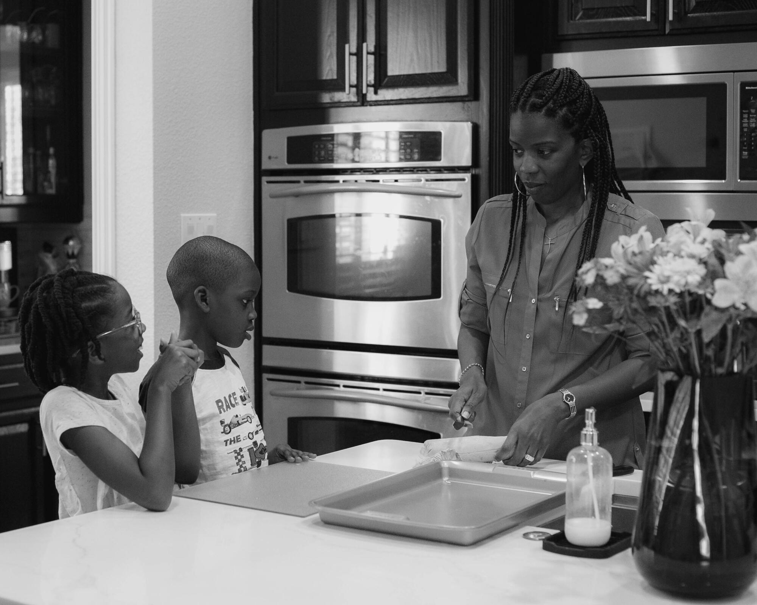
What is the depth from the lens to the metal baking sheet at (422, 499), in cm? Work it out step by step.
Edge pixels: (320, 499), (560, 515)
Actual size across the view ≈ 34.8 cm
Size in pixels = √((560 - 320)² + (515 - 499)²) = 241 px
Focal length ≈ 970 px
Depth = focal length × actual size / size in pixels = 970 × 34.8 / 241 = 140.1 cm
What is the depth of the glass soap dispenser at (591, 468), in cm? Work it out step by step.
Edge pixels: (591, 407), (587, 546)
Actual size across the view ≈ 17.1 cm
Size in pixels = √((591 - 587)² + (546 - 407)²) = 139 px
Depth = focal length × actual size / size in pixels = 970 × 17.1 / 139 = 119.3 cm
